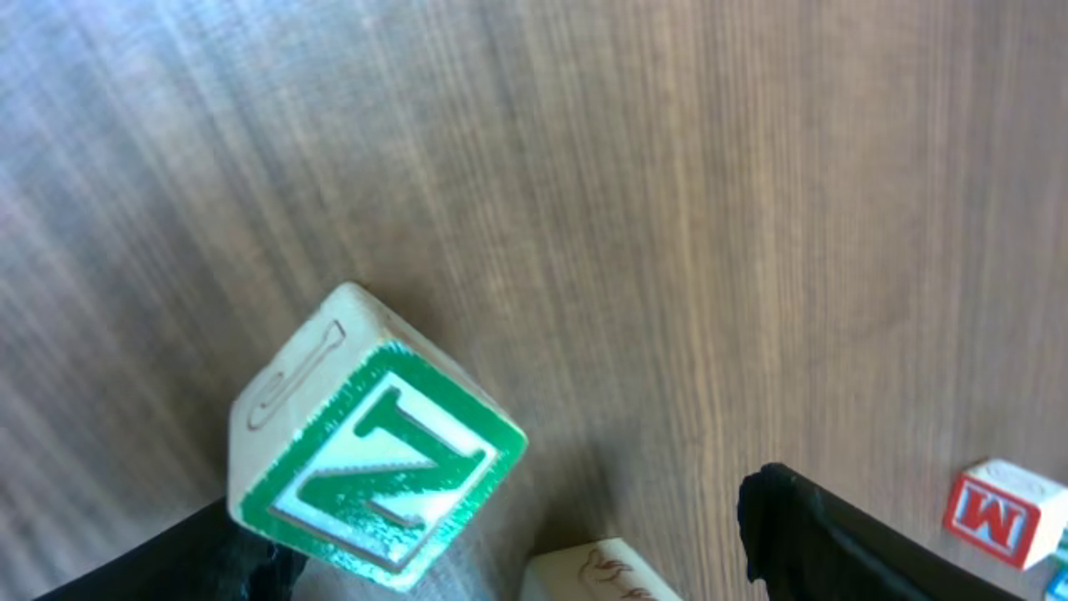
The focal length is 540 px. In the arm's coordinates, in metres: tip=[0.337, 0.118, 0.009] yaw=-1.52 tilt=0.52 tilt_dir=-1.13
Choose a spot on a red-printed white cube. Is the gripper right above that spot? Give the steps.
Red-printed white cube: pixel (1007, 511)
Where the gripper would land: (478, 434)
Error right in the image ~ 0.229 m
Error up in the image ~ -0.086 m
Image right, in the arm's axes = (cos(yaw), sin(yaw)) = (cos(-1.52), sin(-1.52)) = (0.051, -0.999)
Image up, in the arm's axes = (-sin(yaw), cos(yaw)) = (0.999, 0.051)
Move = error right * image right + error up * image up = 0.229 * (0.051, -0.999) + (-0.086) * (0.999, 0.051) = (-0.074, -0.233) m
Target = tip + move = (0.337, 0.118) + (-0.074, -0.233) = (0.263, -0.115) m
Distance to move = sqrt((-0.074)**2 + (-0.233)**2) = 0.244 m
Lined up (within 0.02 m)? 0.244 >= 0.02, so no
